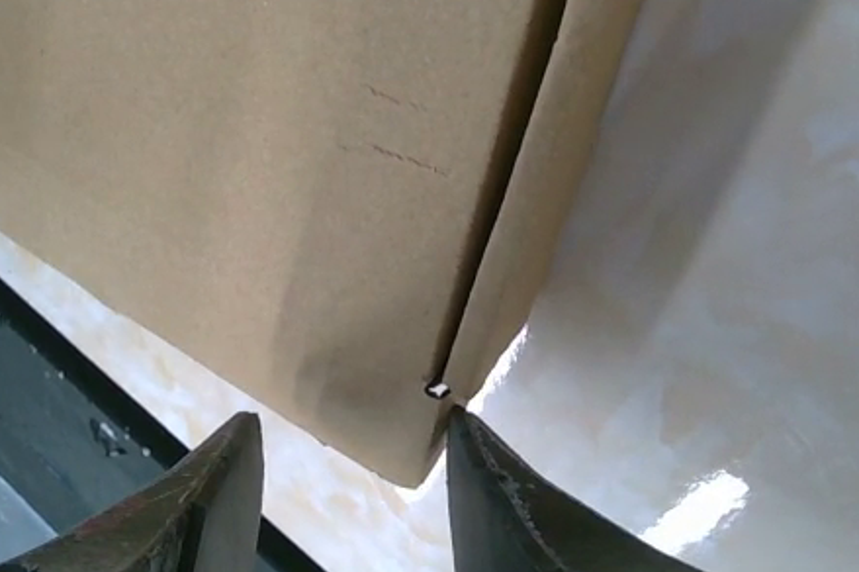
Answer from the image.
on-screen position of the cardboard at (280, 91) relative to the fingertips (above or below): above
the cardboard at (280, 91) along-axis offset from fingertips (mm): 31
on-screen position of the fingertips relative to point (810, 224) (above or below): below
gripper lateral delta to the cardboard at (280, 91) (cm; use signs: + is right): -1
